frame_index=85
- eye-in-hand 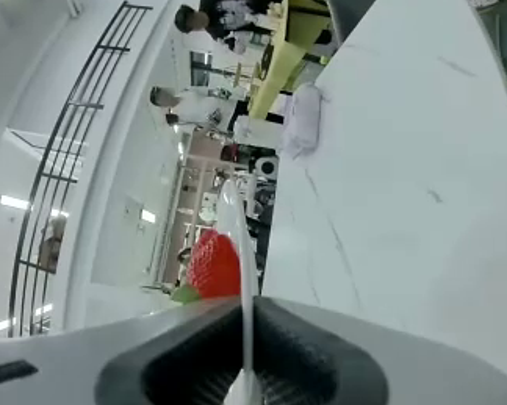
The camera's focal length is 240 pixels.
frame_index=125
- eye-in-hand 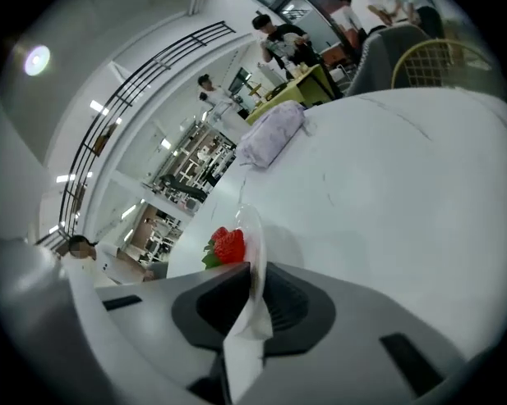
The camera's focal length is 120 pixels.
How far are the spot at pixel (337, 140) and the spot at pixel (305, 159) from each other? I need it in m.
approx. 0.06 m

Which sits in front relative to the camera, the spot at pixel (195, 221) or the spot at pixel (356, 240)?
the spot at pixel (356, 240)

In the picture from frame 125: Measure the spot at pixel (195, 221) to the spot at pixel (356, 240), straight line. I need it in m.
approx. 0.50 m

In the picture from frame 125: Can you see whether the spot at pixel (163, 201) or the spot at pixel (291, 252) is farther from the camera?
the spot at pixel (163, 201)

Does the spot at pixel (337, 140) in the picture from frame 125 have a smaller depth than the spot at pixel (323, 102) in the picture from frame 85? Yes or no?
yes

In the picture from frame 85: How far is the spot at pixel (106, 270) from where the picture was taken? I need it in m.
approx. 3.25 m

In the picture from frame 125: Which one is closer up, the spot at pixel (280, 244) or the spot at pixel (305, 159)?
the spot at pixel (280, 244)

